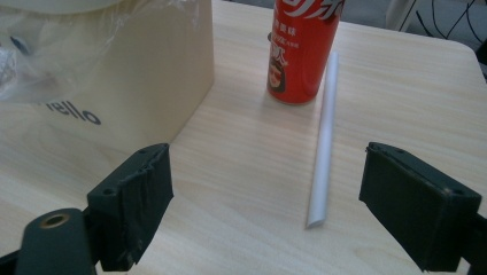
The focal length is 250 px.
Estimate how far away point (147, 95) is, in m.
0.184
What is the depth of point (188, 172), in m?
0.216
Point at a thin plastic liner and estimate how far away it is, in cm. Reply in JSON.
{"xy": [54, 45], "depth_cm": 13.2}
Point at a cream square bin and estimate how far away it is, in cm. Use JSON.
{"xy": [131, 111], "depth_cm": 18.3}
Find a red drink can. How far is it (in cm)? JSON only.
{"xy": [307, 18], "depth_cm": 19.5}
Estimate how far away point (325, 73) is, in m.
0.307
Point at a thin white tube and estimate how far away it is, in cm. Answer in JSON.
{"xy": [317, 209], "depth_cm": 18.8}
